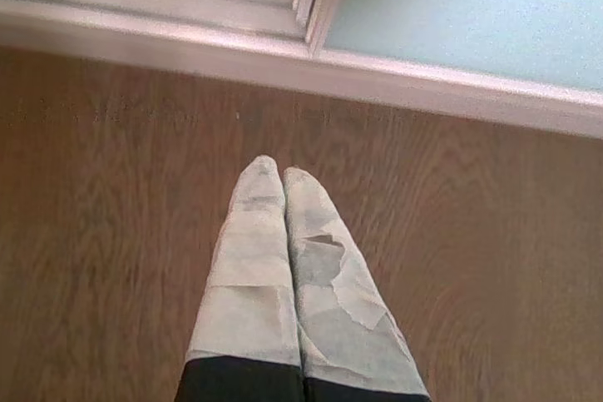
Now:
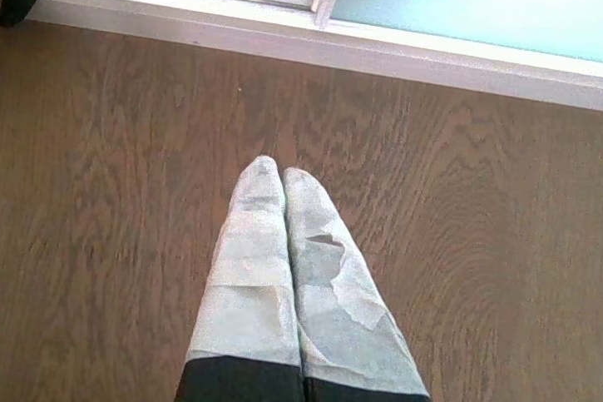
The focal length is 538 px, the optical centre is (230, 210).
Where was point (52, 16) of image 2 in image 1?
[56, 46]
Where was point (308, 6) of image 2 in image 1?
[302, 37]
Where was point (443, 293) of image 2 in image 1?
[436, 311]
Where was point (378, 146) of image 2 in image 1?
[371, 170]
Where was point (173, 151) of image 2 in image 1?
[173, 174]
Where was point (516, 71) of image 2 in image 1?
[500, 97]
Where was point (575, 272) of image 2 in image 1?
[564, 291]
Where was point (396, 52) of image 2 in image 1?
[386, 80]
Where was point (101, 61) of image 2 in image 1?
[104, 88]
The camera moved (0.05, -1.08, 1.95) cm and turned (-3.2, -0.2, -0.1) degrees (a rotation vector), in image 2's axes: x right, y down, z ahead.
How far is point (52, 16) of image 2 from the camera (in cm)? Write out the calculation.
Same point in image 1: (56, 46)
Lens distortion: small
With the camera's turn undone = (56, 46) rotated by (3.2, 0.2, 0.1) degrees = (55, 12)
Shift in y = 12 − 16 = -4 px, too small to triangulate
Depth by eye ≈ 60.5 cm
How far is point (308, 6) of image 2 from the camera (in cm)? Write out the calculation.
Same point in image 1: (302, 37)
Lens distortion: small
With the camera's turn undone = (302, 37) rotated by (3.2, 0.2, 0.1) degrees = (306, 3)
Shift in y = 3 − 6 = -3 px, too small to triangulate
Depth by eye ≈ 56.7 cm
